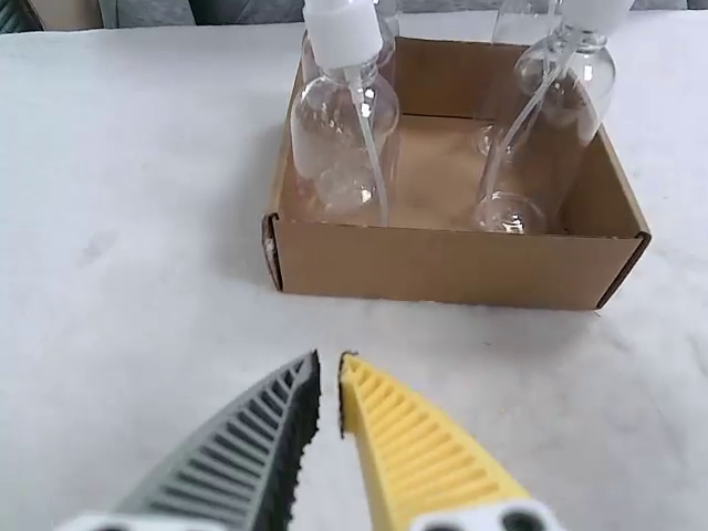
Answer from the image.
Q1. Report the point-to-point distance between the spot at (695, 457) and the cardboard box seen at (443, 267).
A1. approx 137mm

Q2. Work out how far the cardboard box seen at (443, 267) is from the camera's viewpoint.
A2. 248mm.

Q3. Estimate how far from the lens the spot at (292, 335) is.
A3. Roughly 257mm.

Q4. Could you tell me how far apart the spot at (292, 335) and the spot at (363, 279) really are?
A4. Looks like 47mm.

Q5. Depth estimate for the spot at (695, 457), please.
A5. 217mm from the camera.

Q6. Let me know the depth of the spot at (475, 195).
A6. Looks like 341mm.

